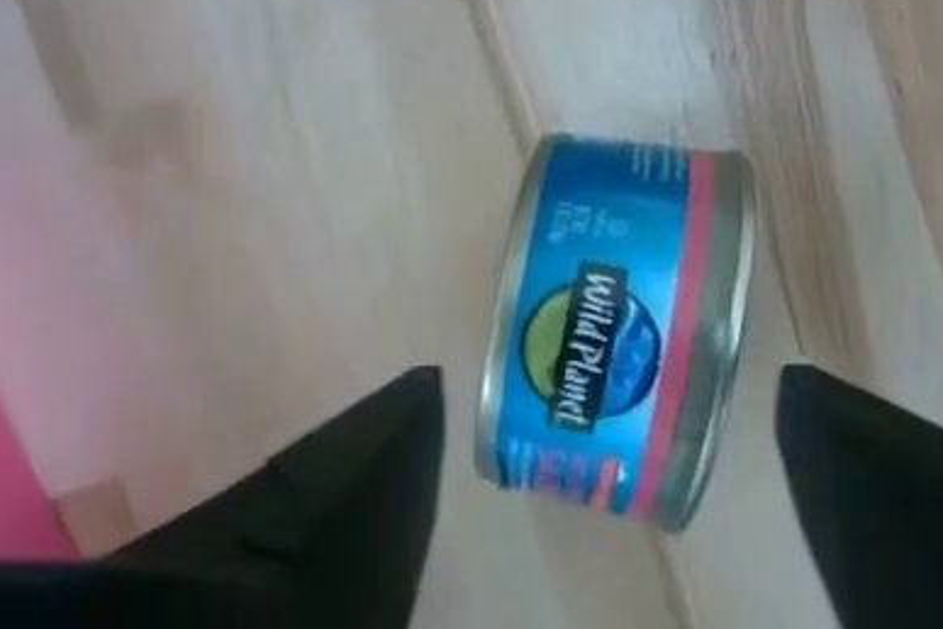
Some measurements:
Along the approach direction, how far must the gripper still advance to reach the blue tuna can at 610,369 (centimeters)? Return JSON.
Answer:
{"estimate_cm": 2.8}
